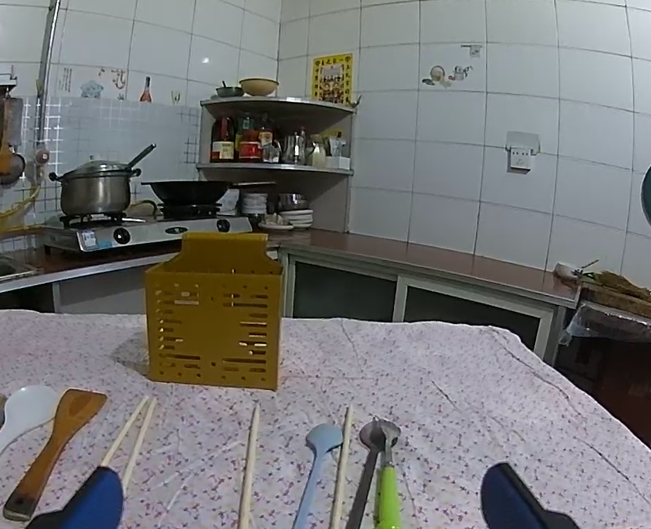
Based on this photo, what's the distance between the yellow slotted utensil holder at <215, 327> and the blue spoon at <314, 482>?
0.213 m.

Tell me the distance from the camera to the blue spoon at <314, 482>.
0.311 m.

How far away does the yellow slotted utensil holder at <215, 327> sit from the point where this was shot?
0.459 m.

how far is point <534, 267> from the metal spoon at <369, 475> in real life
1.617 m.

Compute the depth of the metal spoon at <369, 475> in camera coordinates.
0.323 m.

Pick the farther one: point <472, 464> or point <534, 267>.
Point <534, 267>.

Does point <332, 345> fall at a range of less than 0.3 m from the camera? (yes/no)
No.

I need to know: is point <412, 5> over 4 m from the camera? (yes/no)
No.

